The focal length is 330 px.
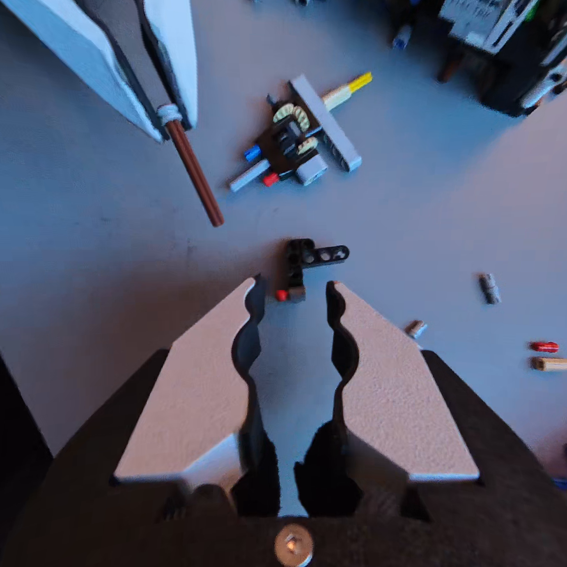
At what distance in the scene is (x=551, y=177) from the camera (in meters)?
0.18

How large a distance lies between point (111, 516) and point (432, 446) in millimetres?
61

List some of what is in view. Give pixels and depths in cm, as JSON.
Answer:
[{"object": "thin brown axle", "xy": [191, 175], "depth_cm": 11.9}, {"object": "grey bush", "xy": [170, 112], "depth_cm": 11.5}, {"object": "black angled beam", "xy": [304, 261], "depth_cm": 16.0}, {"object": "partly built truck", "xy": [503, 9], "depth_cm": 14.4}, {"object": "small gear sub-assembly", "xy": [295, 136], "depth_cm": 17.7}]

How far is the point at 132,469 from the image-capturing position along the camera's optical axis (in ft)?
0.20

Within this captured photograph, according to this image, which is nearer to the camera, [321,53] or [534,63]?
[534,63]

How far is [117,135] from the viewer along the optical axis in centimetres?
18.9

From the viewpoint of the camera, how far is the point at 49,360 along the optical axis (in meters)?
0.17

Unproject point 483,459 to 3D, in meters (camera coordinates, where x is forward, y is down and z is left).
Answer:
(0.060, 0.035, -0.040)

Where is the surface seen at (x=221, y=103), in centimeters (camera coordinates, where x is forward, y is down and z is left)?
(19.0, -9.4, 3.2)

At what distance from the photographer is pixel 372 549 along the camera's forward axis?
0.145 ft

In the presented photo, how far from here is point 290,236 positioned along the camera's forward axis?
7.04 inches

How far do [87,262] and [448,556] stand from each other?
0.19 meters

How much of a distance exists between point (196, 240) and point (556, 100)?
209 millimetres

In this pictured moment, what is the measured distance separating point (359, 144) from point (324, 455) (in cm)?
16.6

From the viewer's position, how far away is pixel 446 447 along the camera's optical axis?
0.206 ft

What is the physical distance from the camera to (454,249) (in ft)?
0.57

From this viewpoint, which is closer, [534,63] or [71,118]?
[534,63]
